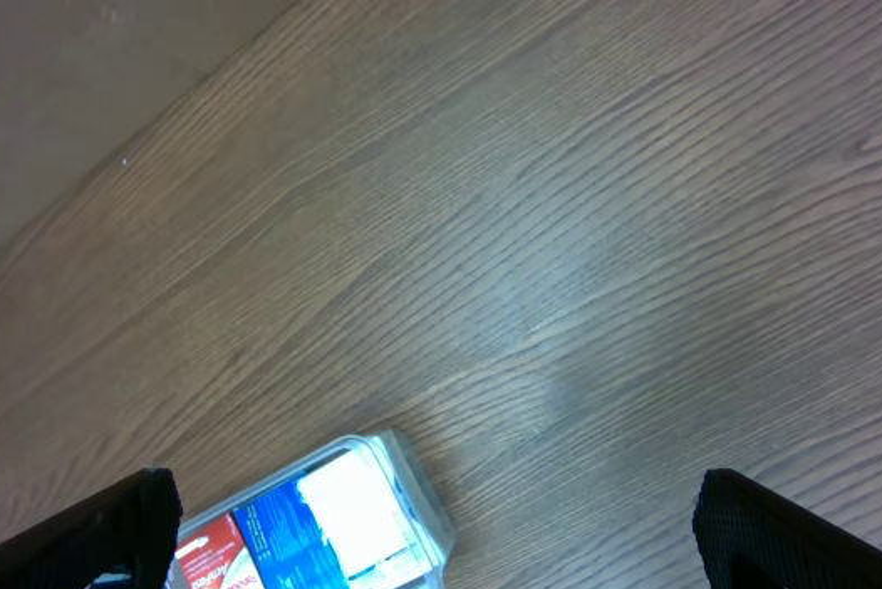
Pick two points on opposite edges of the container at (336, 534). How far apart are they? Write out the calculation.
Real size ≈ 23.1 cm
Opposite edges: (193, 517), (448, 517)
Size in pixels = 448 - 193 = 255 px
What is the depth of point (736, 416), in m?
0.40
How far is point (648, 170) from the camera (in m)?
0.42
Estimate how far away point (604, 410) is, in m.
0.42
